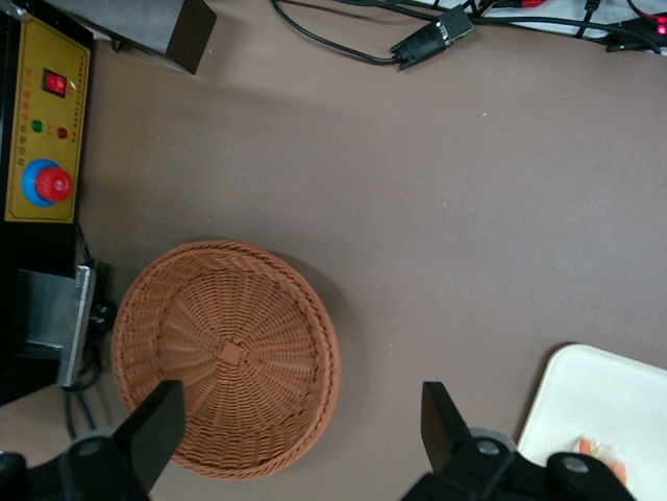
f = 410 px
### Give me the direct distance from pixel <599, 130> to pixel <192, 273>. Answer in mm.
511

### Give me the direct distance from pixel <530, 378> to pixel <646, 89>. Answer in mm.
346

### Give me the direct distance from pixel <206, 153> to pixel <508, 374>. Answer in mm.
466

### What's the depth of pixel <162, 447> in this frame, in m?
0.129

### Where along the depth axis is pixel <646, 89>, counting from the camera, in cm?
43.9

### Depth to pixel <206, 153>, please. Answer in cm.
52.6

